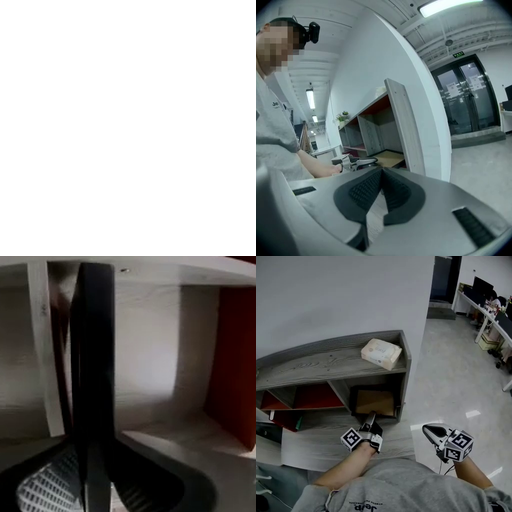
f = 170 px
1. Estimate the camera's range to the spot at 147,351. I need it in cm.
25.6 cm
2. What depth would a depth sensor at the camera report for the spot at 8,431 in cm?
23.7 cm
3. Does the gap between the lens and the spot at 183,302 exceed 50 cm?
No
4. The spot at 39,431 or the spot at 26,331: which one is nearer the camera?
The spot at 26,331
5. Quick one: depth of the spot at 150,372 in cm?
27.2 cm
